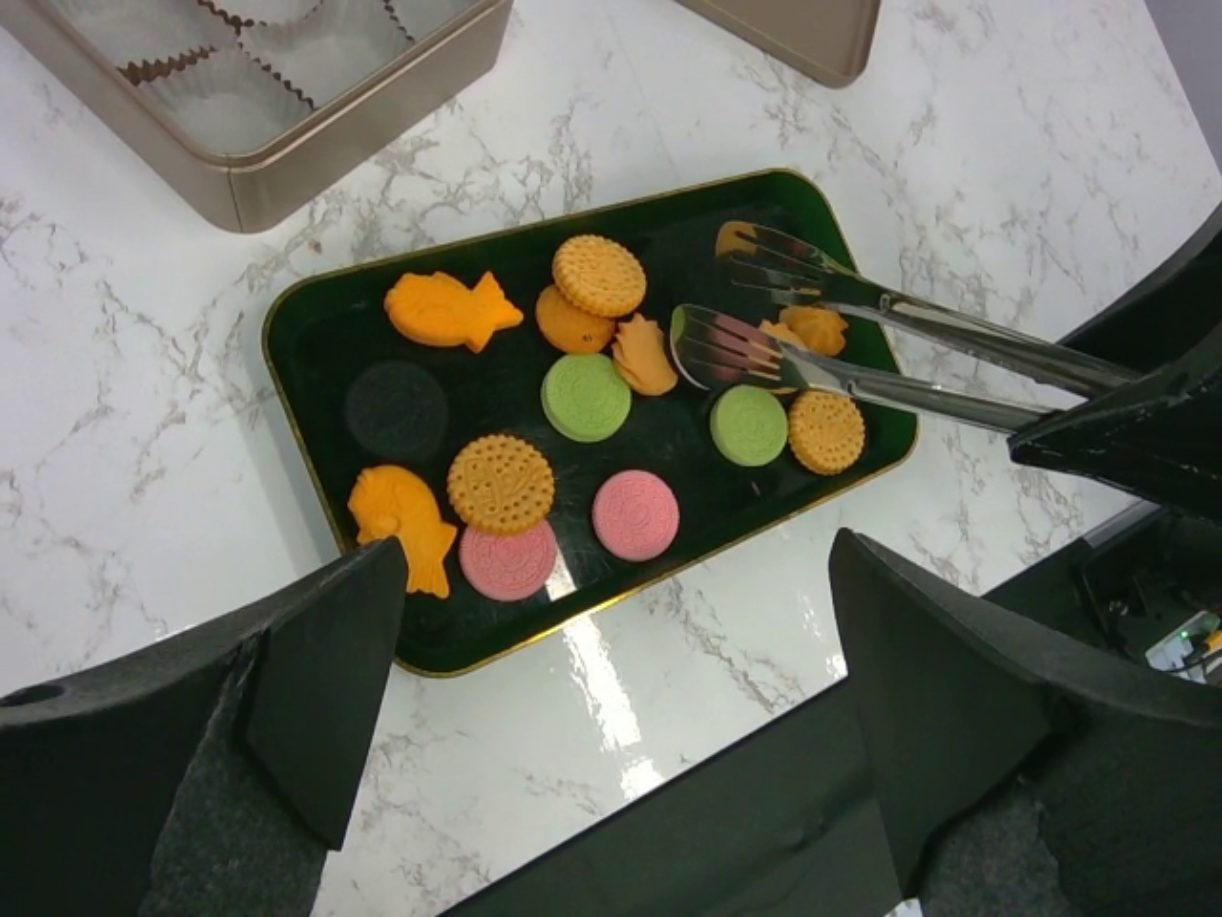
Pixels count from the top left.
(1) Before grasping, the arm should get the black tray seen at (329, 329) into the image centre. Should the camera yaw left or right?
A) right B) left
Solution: B
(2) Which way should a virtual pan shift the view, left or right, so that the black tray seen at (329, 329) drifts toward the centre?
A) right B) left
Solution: B
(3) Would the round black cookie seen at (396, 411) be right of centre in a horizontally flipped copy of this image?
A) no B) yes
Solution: B
